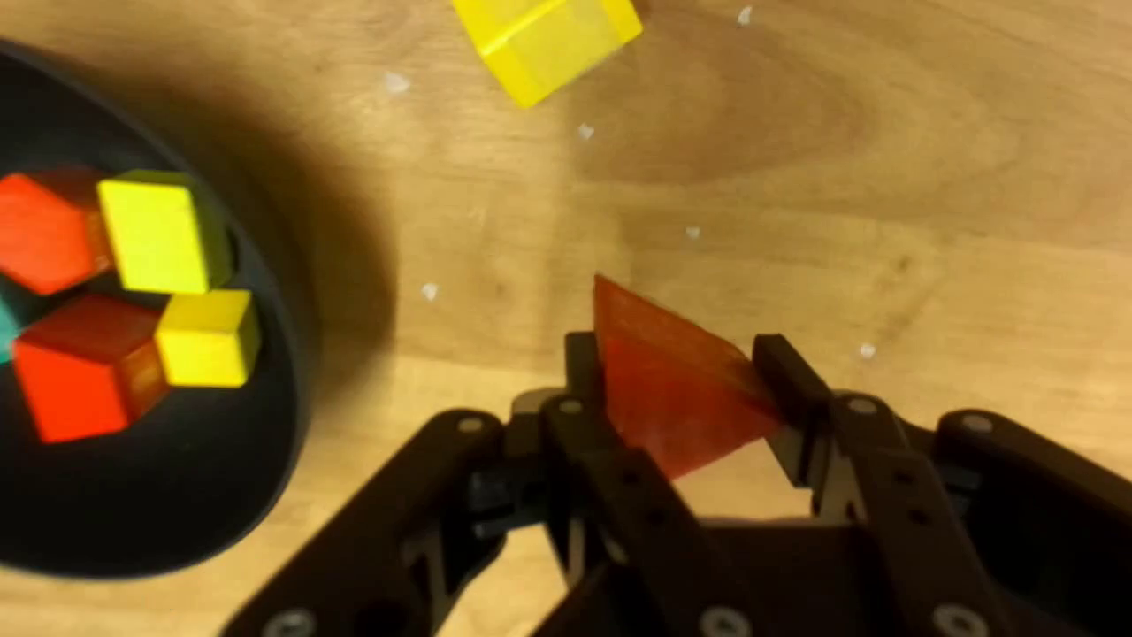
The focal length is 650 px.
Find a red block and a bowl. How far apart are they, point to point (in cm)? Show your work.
Red block: at (677, 388), depth ≈ 14.4 cm
Bowl: at (177, 496), depth ≈ 23.6 cm
Gap in the image plane ≈ 17.3 cm
Depth gap = 23.6 − 14.4 = 9.2 cm
Distance = √(gap in the image plane² + depth gap²) = √(17.3² + 9.2²) = 19.6 cm
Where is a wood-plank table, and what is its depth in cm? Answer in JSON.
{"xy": [974, 292], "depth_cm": 23.7}
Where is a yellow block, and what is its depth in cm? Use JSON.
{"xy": [547, 45], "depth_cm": 17.9}
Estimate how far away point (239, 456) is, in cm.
23.9
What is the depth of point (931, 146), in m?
0.217
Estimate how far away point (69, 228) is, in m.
0.208
